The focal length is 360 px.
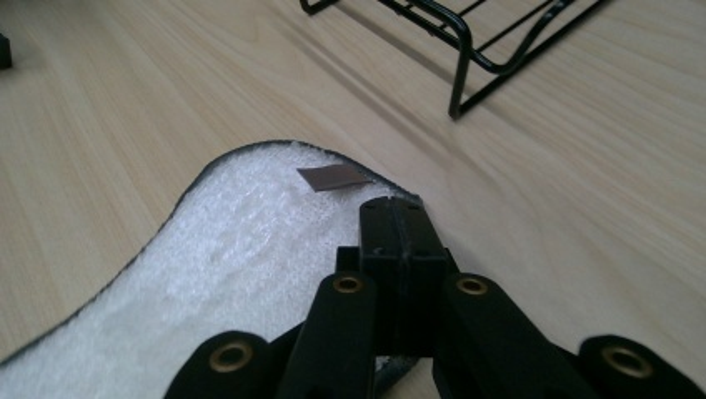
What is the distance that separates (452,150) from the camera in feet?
0.481

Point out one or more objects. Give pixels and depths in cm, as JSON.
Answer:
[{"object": "small grey tag", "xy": [333, 177], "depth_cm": 13.5}]

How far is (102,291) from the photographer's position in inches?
5.19

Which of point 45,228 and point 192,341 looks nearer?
point 192,341

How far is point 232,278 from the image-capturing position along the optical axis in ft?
0.365

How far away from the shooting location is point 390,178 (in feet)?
0.470

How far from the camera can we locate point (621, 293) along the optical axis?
114mm

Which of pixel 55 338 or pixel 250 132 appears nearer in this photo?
pixel 55 338

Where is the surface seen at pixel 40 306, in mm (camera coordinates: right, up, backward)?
(-114, -39, -131)

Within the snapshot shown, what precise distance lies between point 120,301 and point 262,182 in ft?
0.217

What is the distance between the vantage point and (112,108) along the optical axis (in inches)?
6.98

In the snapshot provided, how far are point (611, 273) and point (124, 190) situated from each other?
188mm

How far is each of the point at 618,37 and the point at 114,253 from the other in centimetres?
24.0

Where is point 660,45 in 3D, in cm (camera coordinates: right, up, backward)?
(14.0, 7.0, -16.4)

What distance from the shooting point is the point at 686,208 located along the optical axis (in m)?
0.126

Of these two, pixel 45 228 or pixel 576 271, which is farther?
pixel 45 228

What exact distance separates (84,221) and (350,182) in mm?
111

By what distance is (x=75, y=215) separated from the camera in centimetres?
14.9
